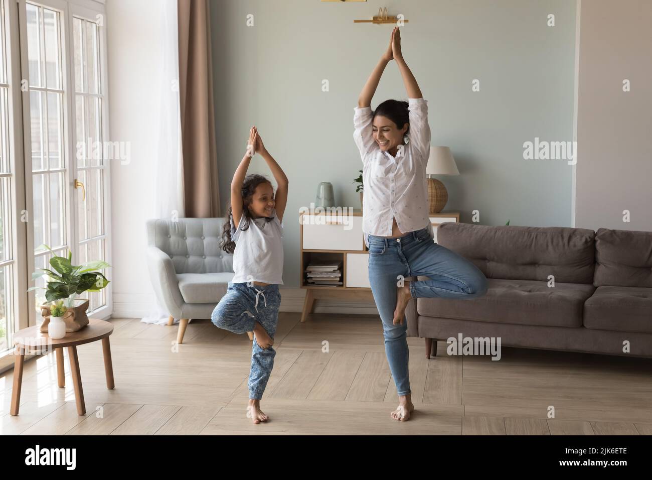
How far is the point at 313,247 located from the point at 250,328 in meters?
2.04

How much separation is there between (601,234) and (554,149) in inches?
38.3

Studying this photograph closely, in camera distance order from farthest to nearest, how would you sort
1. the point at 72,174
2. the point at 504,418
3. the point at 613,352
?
1. the point at 72,174
2. the point at 613,352
3. the point at 504,418

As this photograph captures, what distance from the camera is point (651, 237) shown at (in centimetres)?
425

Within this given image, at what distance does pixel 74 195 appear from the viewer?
4.71 metres

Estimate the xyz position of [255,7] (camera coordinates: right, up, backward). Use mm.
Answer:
(-546, 1801, -5371)

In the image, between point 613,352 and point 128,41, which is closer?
point 613,352

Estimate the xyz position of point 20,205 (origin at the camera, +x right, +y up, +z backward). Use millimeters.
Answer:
(-1758, 200, -3986)

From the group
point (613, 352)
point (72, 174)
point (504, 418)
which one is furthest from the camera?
point (72, 174)

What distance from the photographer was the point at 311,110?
539 cm

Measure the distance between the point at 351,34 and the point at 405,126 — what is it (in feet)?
8.13

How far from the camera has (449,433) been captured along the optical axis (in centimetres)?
308

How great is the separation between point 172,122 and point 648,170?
3367 millimetres

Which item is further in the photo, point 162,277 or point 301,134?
point 301,134

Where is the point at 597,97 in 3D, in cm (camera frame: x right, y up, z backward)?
(188, 99, -481)

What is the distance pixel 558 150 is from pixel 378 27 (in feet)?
5.34

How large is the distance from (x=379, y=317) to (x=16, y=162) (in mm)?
2852

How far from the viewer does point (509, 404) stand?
11.3 feet

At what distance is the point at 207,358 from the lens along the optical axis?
4.23 meters

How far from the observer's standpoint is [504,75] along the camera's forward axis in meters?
5.14

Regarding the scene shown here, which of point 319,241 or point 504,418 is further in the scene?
point 319,241

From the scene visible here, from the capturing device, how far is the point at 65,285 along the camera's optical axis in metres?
3.35

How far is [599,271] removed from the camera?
4324 mm
